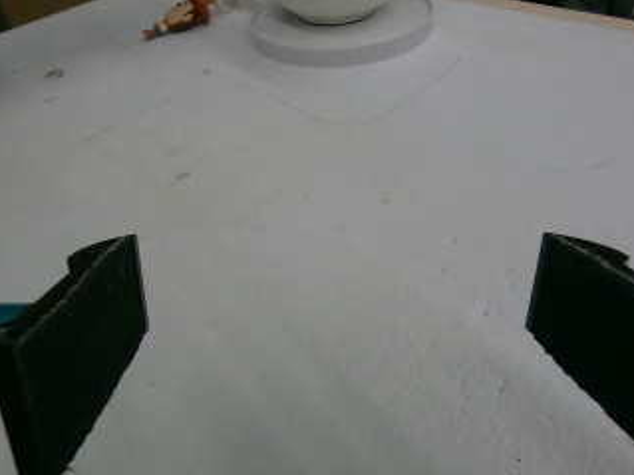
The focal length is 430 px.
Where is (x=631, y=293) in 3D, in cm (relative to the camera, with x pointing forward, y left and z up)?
(7.4, -5.2, -0.9)

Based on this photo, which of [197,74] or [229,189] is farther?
[197,74]

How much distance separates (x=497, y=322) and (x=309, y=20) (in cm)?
31.2

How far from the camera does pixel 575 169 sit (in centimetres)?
24.2

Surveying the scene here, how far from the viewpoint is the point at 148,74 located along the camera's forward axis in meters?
0.373

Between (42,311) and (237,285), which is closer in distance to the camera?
(42,311)

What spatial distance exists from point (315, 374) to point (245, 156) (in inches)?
6.12

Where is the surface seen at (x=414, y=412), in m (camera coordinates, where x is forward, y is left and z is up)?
(0.156, -0.034, -0.062)

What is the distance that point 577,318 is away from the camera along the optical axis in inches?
3.40

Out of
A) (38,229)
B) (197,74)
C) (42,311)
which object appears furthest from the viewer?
(197,74)

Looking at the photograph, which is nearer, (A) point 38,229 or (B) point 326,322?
(B) point 326,322

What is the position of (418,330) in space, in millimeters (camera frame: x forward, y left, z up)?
(179, -41, -38)

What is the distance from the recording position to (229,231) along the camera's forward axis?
0.226m

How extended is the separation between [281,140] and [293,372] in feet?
0.539

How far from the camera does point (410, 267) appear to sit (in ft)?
0.664

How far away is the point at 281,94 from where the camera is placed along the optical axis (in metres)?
0.326

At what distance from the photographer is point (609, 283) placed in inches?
3.10

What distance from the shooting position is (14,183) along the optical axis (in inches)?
10.71

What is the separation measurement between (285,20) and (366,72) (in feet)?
0.377

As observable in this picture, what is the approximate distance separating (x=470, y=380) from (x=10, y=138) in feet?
1.159

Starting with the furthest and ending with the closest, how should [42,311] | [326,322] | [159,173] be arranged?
[159,173]
[326,322]
[42,311]

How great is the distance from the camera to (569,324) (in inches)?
3.48

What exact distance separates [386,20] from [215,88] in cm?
15.9
